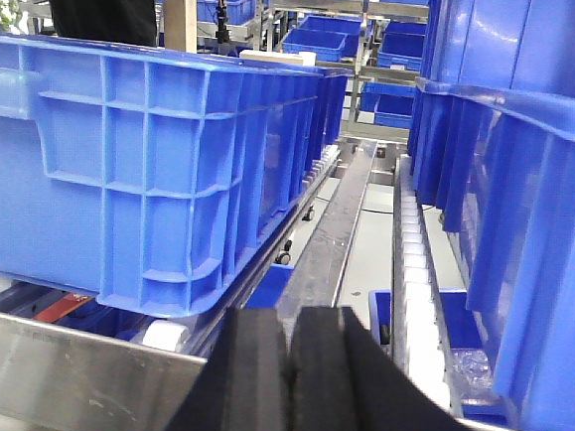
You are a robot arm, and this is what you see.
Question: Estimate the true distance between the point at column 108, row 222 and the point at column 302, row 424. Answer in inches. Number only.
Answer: 10.1

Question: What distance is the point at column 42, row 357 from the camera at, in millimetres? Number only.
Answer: 262

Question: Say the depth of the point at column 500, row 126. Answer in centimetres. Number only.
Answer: 33.6

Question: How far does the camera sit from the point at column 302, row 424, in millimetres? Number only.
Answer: 77

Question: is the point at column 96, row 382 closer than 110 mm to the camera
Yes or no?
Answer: no

